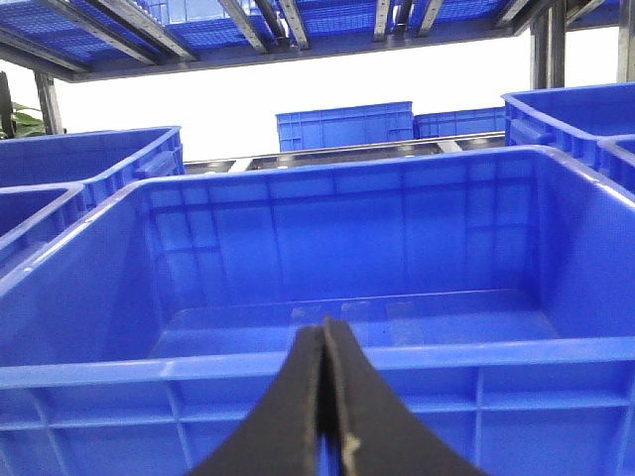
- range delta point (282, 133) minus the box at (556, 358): 135.0 cm
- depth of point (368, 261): 53.6 cm
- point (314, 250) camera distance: 53.4 cm
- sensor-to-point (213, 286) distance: 56.0 cm
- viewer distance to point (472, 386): 21.7 cm
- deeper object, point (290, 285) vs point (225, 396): point (290, 285)
